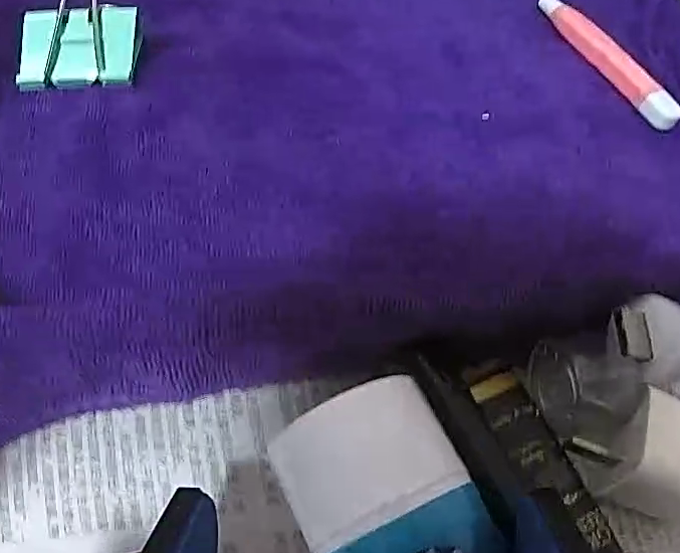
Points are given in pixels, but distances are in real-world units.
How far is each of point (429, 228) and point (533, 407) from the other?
62mm

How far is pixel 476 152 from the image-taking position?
204 mm

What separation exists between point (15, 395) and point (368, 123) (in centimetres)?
13.8

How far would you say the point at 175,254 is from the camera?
0.531ft

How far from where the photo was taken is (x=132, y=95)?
0.193 m

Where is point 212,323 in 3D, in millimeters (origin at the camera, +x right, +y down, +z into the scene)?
(-25, 9, 118)

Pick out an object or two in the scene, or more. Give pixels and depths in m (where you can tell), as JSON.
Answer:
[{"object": "pink tube", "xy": [610, 60], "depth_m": 0.244}, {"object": "grey-capped container", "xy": [656, 338], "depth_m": 0.139}, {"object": "black box", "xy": [533, 469]}, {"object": "white cap", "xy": [675, 449], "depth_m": 0.130}, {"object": "mint binder clip", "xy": [79, 46], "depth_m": 0.186}, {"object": "purple towel", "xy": [294, 147], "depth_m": 0.190}]

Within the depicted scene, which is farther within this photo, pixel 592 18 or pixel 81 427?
pixel 592 18

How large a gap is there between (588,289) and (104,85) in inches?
6.46

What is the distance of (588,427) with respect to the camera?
14.1cm

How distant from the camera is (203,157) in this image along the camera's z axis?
182 millimetres

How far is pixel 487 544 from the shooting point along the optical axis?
0.103 meters

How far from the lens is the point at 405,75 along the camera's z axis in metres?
0.221

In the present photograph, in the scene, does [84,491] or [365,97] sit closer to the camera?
[84,491]

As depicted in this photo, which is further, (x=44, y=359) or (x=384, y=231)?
(x=384, y=231)

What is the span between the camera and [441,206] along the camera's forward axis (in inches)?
7.35

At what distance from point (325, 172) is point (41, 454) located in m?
0.114

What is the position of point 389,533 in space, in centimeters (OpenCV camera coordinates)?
(0.9, 4.6, 10.3)
